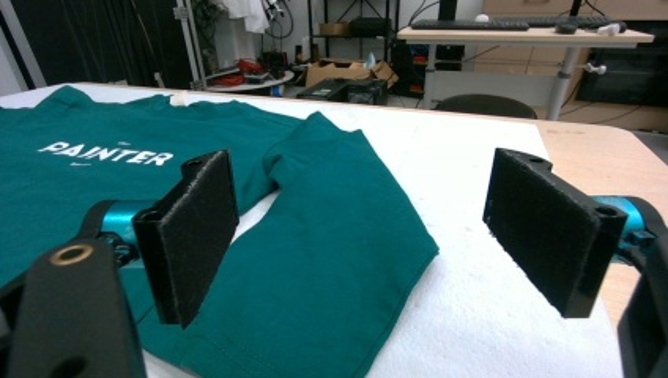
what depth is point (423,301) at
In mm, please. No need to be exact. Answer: 171 mm
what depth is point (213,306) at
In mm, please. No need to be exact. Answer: 165 mm
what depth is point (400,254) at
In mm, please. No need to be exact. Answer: 193 mm
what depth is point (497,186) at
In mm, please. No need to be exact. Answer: 109 mm
